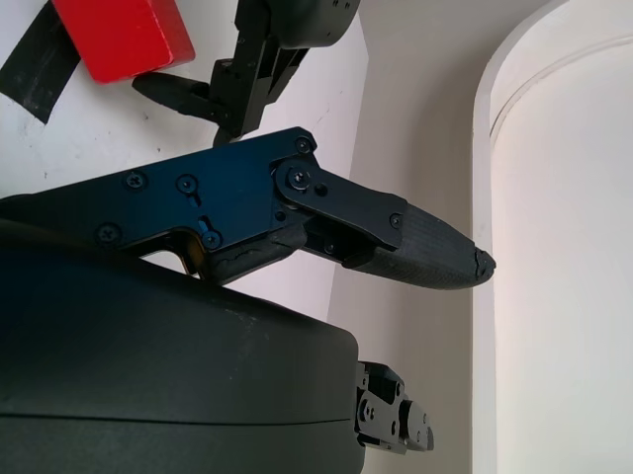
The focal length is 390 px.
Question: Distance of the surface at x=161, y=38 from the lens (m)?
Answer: 0.212 m

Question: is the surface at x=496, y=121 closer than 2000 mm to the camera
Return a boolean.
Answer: true

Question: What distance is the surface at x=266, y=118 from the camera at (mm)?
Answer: 483 mm

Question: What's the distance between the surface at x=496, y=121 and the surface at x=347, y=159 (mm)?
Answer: 534 mm

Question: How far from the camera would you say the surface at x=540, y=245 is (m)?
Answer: 0.912 m

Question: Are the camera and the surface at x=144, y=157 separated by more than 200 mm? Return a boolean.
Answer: true

